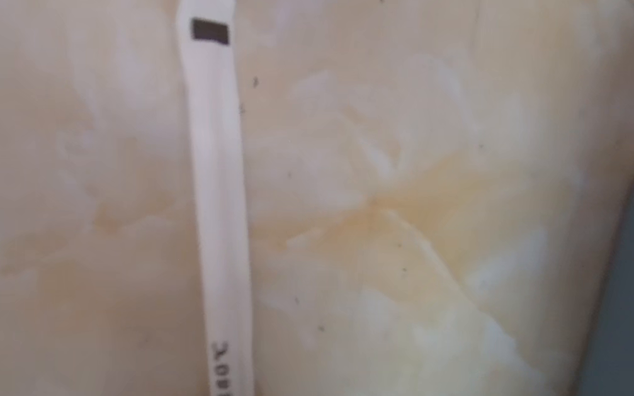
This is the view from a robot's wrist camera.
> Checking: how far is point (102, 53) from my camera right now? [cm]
9.2
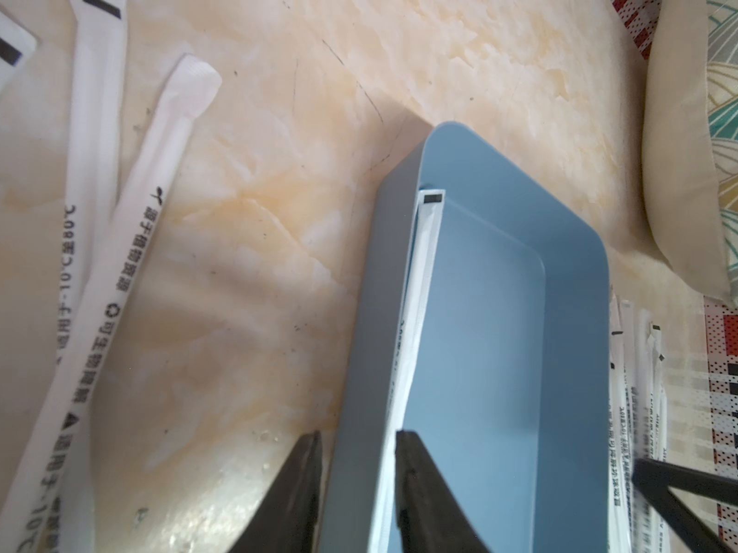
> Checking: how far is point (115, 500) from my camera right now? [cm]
9.4
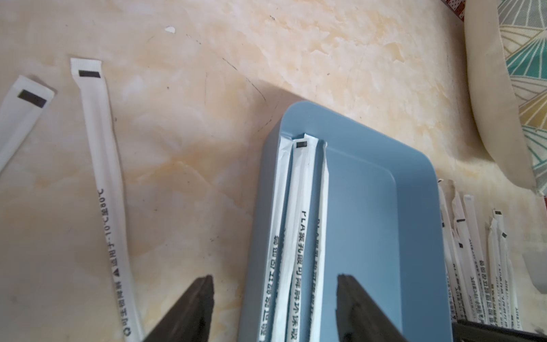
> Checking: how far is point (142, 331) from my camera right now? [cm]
13.1
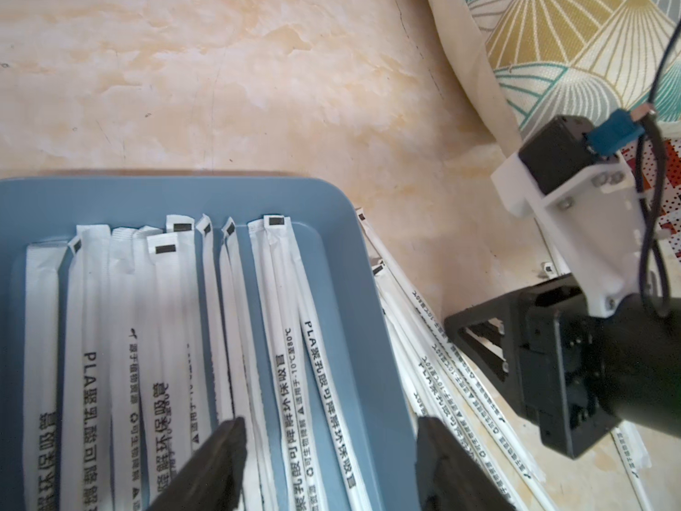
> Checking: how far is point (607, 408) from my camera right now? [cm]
15.3
